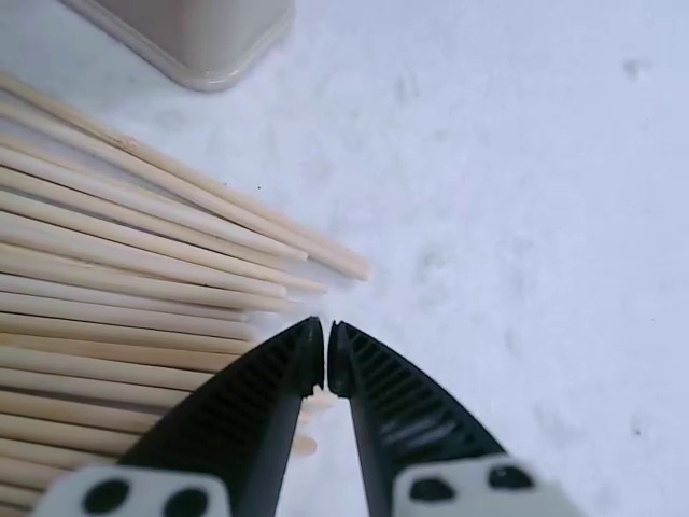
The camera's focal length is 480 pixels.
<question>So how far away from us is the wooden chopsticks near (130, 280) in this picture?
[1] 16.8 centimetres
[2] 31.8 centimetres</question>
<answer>1</answer>
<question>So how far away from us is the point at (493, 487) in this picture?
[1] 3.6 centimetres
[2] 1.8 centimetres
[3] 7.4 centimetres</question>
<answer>3</answer>
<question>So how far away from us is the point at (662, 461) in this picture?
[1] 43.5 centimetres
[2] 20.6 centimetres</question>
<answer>2</answer>
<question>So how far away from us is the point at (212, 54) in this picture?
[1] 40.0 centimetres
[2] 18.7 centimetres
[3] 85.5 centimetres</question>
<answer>2</answer>
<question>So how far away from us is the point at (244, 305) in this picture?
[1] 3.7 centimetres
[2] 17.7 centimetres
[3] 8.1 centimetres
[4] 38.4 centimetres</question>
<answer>2</answer>
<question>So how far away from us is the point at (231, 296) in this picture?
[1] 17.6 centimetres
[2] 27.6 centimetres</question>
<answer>1</answer>
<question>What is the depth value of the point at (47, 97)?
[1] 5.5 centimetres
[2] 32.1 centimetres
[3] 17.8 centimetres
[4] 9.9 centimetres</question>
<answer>3</answer>
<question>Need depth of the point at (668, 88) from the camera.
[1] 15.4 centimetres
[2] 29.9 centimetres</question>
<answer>2</answer>
